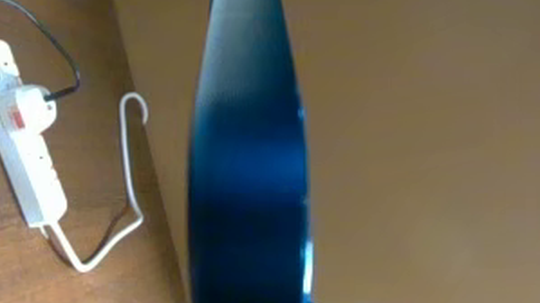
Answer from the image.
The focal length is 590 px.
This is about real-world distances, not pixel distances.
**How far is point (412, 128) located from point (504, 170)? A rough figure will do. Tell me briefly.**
Straight-line distance, point (412, 128) to point (504, 170): 6 inches.

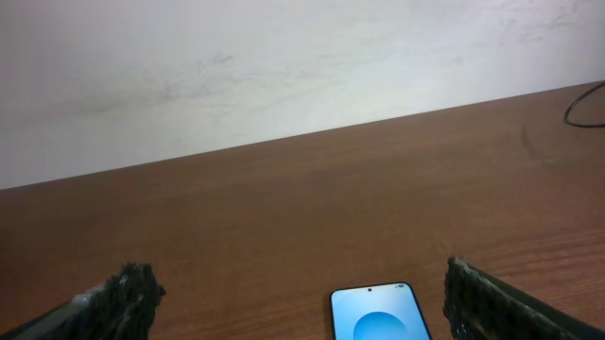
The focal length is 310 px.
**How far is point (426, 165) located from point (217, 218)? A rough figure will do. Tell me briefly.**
Straight-line distance, point (426, 165) to point (217, 218): 12 inches.

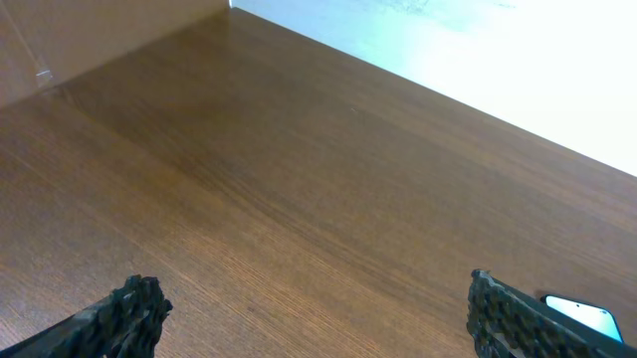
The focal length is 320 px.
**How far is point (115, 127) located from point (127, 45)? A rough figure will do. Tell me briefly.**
Straight-line distance, point (115, 127) to point (127, 45): 8 inches.

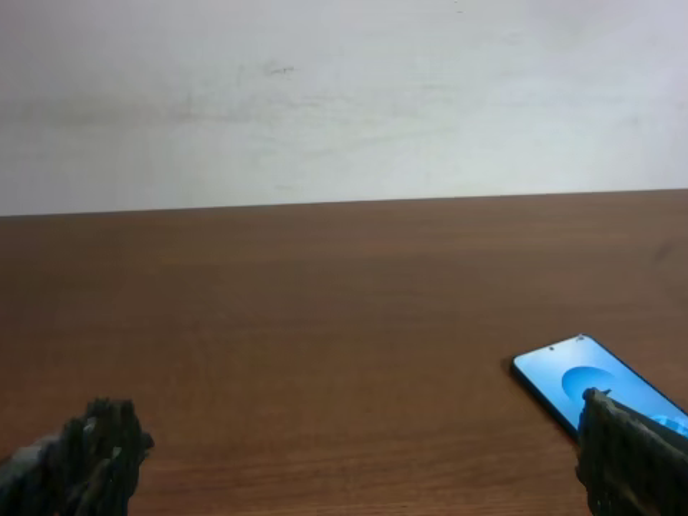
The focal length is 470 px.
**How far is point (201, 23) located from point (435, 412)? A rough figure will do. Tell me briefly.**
Straight-line distance, point (201, 23) to point (435, 412): 19 inches.

